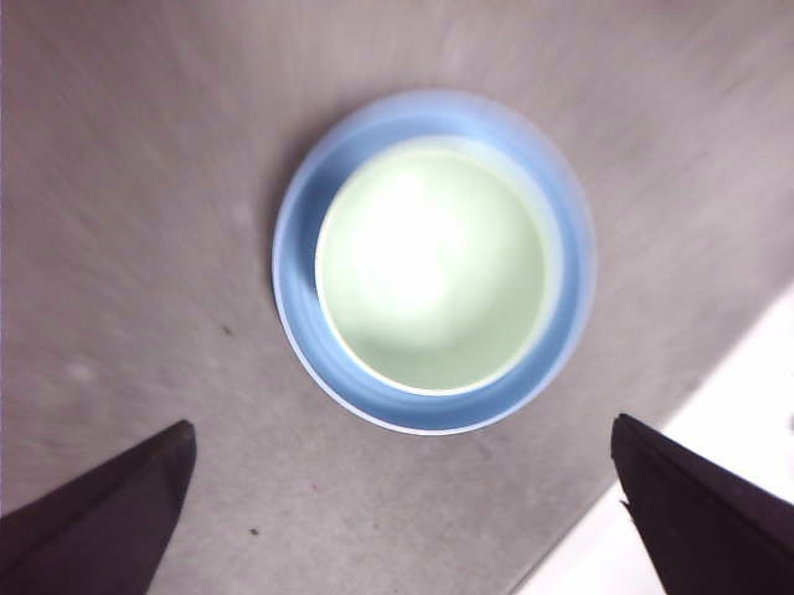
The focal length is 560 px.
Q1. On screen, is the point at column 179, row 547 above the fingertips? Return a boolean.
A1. False

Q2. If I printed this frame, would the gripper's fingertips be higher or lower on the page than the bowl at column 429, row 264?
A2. Lower

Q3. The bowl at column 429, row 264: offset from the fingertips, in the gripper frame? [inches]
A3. 0.6 inches right, 1.4 inches down, 9.7 inches forward

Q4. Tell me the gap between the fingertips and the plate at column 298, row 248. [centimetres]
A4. 23.1 centimetres

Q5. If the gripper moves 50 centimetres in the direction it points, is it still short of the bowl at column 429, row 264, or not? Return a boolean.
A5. False

